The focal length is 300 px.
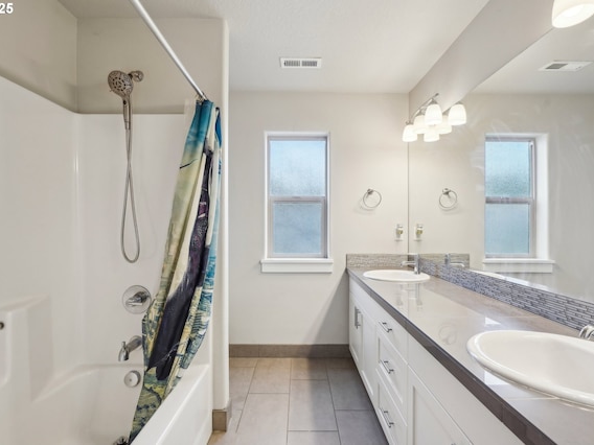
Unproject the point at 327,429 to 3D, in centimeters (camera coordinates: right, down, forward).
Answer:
(19, 127, 182)

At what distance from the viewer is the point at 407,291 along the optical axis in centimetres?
183

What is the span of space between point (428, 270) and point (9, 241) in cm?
269

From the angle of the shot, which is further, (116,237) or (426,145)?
(426,145)

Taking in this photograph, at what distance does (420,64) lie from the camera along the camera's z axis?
2.31m

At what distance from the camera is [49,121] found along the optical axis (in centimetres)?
157

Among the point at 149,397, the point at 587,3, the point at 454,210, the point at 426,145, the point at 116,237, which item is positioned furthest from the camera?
the point at 426,145

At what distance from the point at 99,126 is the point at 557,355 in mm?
2394

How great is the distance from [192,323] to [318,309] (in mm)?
1496

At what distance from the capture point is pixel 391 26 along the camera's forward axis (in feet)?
6.15

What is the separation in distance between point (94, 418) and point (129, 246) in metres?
0.92

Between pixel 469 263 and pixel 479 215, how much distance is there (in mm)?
335

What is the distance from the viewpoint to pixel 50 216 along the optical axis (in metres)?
1.60

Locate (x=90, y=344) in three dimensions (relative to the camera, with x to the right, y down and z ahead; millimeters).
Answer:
(-1206, 712, 1744)

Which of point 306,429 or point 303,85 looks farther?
point 303,85

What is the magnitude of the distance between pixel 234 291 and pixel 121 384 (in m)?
1.22

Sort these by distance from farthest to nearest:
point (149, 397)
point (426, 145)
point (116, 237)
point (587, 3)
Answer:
point (426, 145)
point (116, 237)
point (149, 397)
point (587, 3)

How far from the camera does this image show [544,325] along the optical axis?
1.20 meters

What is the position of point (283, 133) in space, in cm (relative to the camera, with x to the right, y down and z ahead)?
(-12, -84, 280)

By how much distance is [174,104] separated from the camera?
5.93 ft

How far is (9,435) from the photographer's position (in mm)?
1256

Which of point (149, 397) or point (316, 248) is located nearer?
point (149, 397)

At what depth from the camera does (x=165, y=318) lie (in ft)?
4.76
